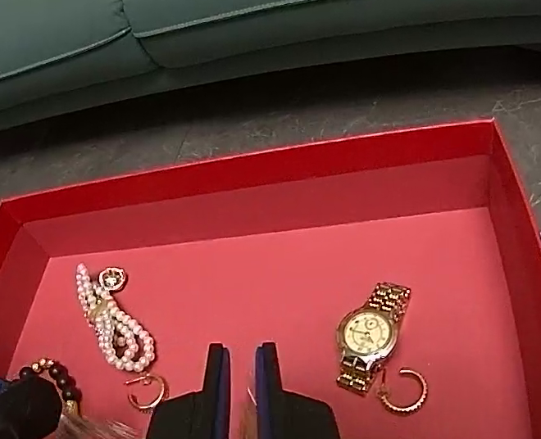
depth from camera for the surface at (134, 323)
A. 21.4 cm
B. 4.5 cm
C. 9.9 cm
A. 21.4 cm
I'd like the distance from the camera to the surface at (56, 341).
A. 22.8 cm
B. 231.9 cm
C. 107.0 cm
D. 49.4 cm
A. 22.8 cm
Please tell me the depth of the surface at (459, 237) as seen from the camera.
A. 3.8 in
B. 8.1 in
B. 8.1 in
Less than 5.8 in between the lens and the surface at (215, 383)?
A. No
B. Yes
B. Yes
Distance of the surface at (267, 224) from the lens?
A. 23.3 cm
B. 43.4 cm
A. 23.3 cm
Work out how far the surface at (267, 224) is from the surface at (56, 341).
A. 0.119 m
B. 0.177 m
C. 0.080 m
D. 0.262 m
A. 0.119 m
